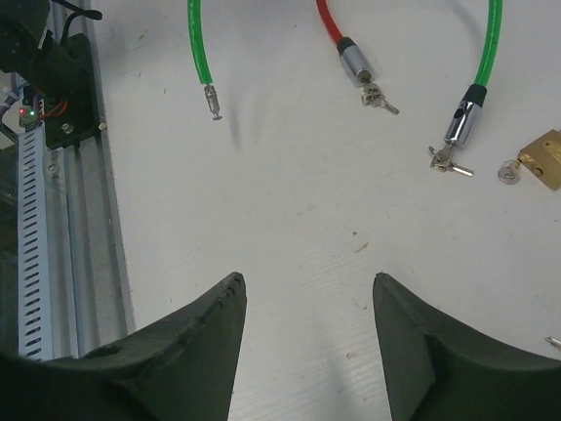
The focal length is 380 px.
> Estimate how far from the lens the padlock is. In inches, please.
13.4 inches
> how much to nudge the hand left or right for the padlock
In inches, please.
right 8.6 inches
